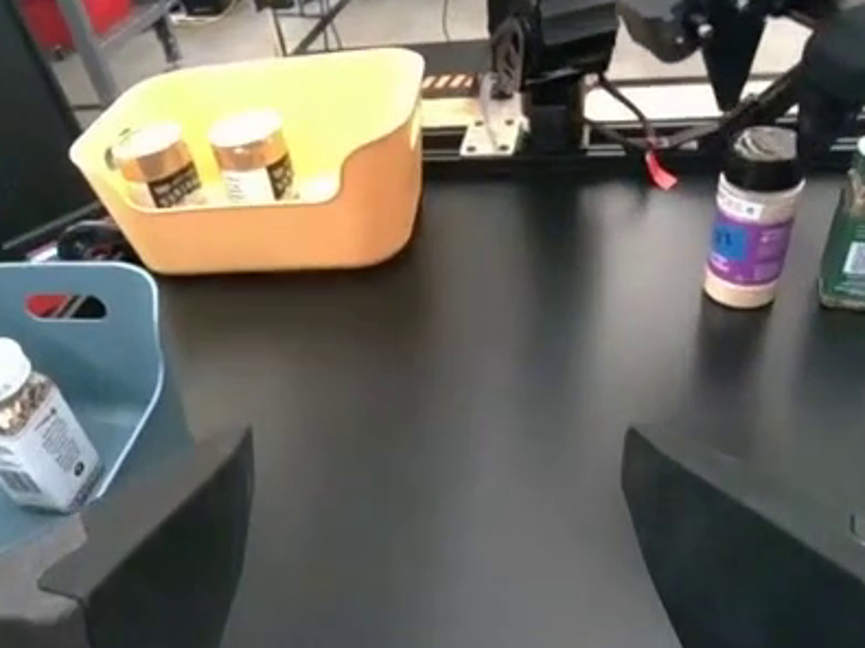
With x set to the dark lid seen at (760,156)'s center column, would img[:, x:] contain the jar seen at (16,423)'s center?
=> No.
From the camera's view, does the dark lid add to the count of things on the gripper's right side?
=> Yes.
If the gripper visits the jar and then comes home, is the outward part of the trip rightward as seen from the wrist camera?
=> No.
